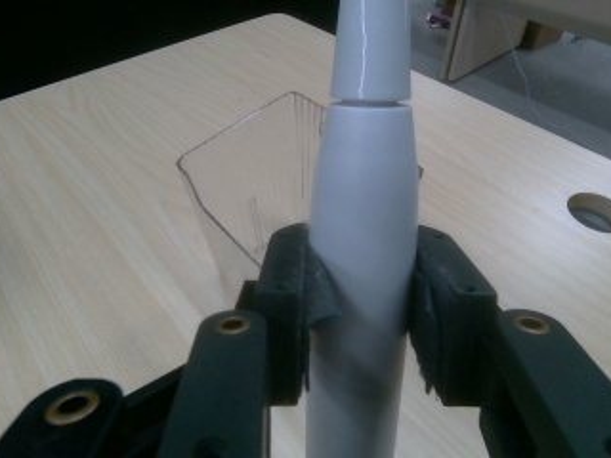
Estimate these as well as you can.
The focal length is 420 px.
deeper of the spot at pixel (260, 201) and the spot at pixel (438, 350):
the spot at pixel (260, 201)
less depth (the spot at pixel (23, 207) vs the spot at pixel (422, 50)):
the spot at pixel (23, 207)
depth order the spot at pixel (436, 69) vs the spot at pixel (186, 266) - farther:
the spot at pixel (436, 69)
the spot at pixel (602, 153) observed depth:
52.5 inches
